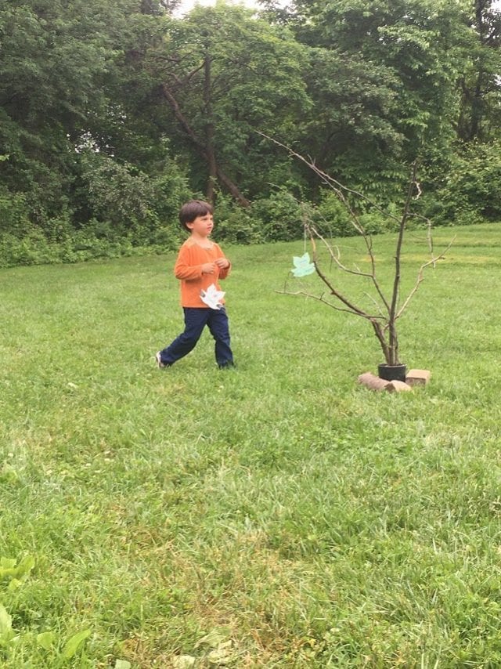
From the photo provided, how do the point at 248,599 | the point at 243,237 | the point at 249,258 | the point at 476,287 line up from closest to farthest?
1. the point at 248,599
2. the point at 476,287
3. the point at 249,258
4. the point at 243,237

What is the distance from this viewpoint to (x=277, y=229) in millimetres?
19422

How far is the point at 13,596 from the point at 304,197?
69.1 feet

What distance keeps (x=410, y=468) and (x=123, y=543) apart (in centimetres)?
142

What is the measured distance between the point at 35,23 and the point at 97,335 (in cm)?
1212

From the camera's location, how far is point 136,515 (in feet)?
8.21

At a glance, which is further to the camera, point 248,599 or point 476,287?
point 476,287

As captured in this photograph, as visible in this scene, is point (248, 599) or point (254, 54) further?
point (254, 54)

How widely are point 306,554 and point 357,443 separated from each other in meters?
1.08

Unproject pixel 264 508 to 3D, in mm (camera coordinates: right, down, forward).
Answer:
(61, 774, 2527)

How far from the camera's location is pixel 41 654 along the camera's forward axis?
65.6 inches

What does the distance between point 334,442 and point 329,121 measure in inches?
788

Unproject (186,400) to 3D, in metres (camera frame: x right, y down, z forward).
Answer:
(-0.46, 0.48, 4.09)

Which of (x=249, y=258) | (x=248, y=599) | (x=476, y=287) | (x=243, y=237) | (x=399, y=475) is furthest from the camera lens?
(x=243, y=237)

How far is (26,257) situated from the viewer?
15.4 meters

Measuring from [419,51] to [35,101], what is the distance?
13838 millimetres

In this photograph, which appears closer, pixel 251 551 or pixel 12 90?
pixel 251 551

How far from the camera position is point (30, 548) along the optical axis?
2.21m

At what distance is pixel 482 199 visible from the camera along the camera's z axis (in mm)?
20188

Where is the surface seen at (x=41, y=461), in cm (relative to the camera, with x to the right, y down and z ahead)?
(-112, 68, 304)

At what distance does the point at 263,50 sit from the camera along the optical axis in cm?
1914

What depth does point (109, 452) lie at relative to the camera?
10.5 feet

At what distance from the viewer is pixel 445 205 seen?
66.0 feet
